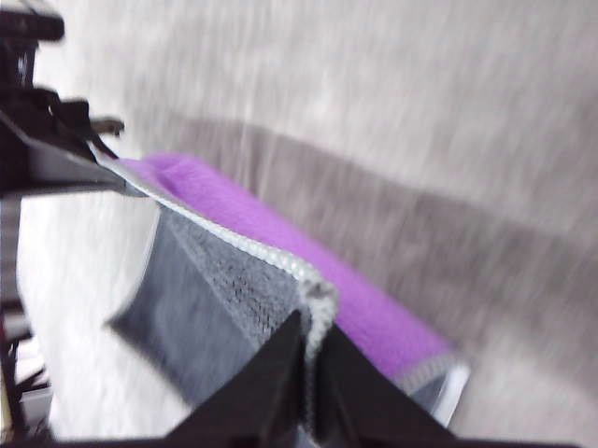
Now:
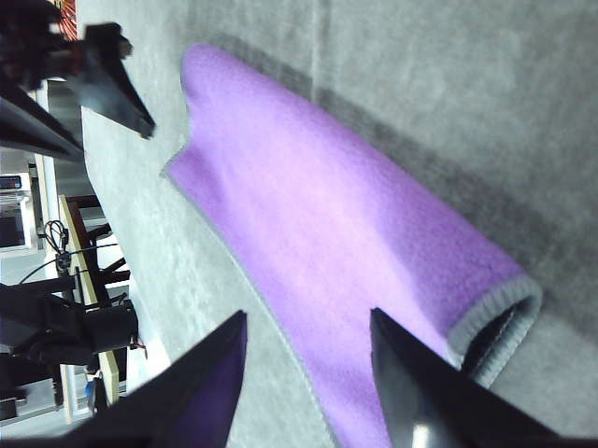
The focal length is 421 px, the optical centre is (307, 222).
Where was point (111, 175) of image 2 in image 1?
[44, 291]
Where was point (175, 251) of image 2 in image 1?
[104, 381]
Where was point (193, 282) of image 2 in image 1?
[121, 416]
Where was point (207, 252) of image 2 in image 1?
[138, 387]
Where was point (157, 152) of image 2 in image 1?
[96, 278]
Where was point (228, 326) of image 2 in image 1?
on the gripper
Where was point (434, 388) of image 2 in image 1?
on the gripper
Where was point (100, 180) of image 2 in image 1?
[31, 293]
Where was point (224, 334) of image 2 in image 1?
on the gripper
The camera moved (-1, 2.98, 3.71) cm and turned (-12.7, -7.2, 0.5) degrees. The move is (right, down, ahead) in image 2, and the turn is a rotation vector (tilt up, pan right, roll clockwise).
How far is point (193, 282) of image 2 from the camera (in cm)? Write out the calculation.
Same point in image 1: (121, 416)
Lens distortion: small
With the camera's turn undone = (121, 416) rotated by (12.7, 7.2, -0.5) degrees = (193, 307)
Disparity in y = 307 - 282 = 25 px
Pixels from centre = 307 - 222 = 85 px
Depth = (focal length * move down - pixels from centre * move ahead) / disparity = (421 * 2.98 - 85 * 3.71) / 25 = (1254.58 - 315.35) / 25 = 939.23 / 25 = 37.6 cm
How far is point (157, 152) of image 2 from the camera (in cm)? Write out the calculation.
Same point in image 1: (96, 278)
Lens distortion: small
With the camera's turn undone = (96, 278) rotated by (12.7, 7.2, -0.5) degrees = (160, 185)
Disparity in y = 185 - 152 = 33 px
Pixels from centre = 185 - 222 = -37 px
Depth = (focal length * move down - pixels from centre * move ahead) / disparity = (421 * 2.98 - (-37) * 3.71) / 33 = (1254.58 - (-137.27)) / 33 = 1391.85 / 33 = 42.2 cm
